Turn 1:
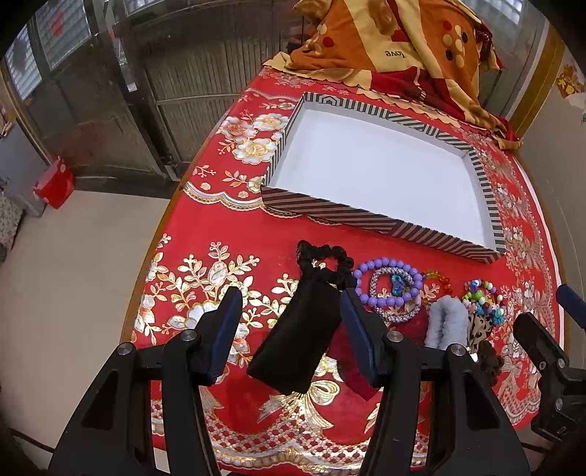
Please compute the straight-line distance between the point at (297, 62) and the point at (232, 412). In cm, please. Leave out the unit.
65.2

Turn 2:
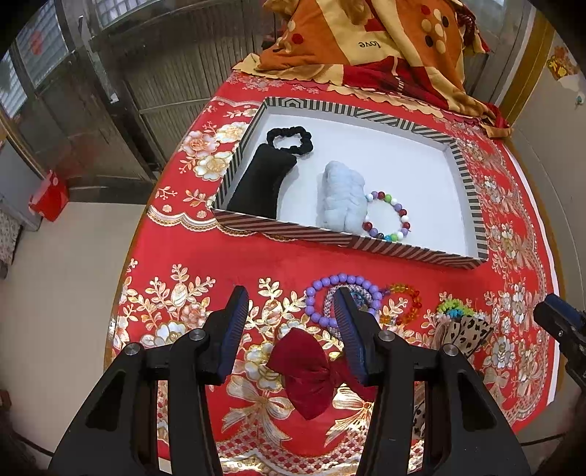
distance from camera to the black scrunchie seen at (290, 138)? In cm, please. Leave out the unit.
31.5

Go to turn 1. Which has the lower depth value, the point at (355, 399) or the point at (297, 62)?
point at (355, 399)

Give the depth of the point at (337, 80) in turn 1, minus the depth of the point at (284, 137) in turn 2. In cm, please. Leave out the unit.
10.0

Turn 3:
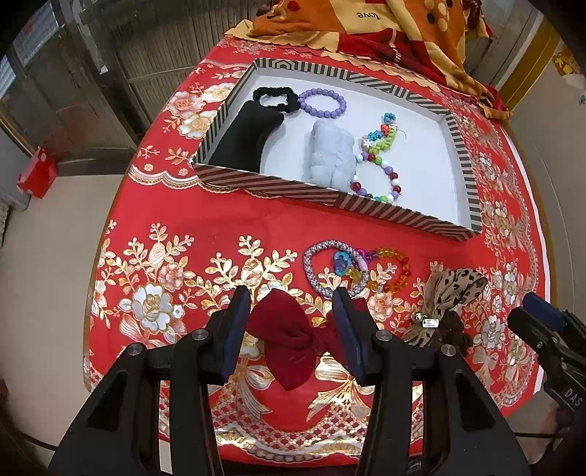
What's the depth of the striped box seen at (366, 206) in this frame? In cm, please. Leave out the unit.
20.9

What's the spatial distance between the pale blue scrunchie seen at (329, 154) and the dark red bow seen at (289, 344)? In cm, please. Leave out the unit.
17.7

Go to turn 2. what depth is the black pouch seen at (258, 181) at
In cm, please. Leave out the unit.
23.8

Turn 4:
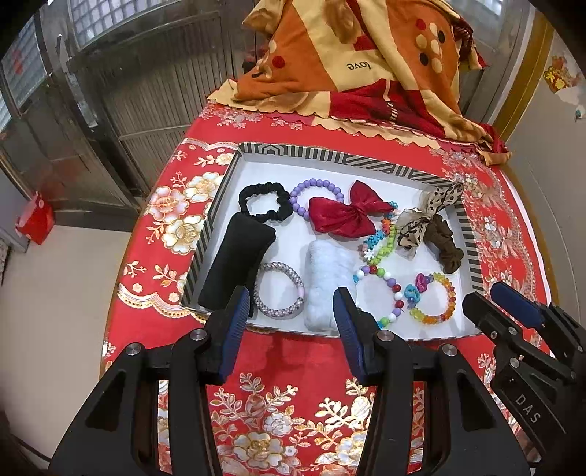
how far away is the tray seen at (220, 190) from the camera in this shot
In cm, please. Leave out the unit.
25.1

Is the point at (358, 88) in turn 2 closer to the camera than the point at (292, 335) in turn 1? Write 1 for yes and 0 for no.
0

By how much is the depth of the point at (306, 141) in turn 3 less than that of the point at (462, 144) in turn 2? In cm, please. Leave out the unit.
8.7

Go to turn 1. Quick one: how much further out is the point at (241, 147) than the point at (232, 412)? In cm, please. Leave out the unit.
14.4

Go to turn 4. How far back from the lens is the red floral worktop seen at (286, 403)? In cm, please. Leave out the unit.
17.7

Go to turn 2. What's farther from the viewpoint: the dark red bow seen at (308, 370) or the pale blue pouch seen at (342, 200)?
pale blue pouch

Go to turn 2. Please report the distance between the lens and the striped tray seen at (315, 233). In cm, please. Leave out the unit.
22.0

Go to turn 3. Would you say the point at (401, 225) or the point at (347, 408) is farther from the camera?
point at (401, 225)

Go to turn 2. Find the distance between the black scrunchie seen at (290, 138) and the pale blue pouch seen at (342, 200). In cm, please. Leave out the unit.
15.2

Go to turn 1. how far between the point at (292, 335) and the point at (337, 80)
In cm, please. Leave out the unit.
51.6

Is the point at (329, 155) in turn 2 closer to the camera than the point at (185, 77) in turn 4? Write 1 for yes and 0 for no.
1

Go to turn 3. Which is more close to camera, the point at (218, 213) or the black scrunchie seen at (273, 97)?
point at (218, 213)

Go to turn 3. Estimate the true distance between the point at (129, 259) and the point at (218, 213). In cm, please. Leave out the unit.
11.4

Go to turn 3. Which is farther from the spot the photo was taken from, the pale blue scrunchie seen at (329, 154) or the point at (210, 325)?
pale blue scrunchie seen at (329, 154)

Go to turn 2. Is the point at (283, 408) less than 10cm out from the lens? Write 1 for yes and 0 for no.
0

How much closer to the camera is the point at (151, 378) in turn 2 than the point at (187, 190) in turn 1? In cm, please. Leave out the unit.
18.9

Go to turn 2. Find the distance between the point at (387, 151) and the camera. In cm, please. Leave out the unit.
30.6

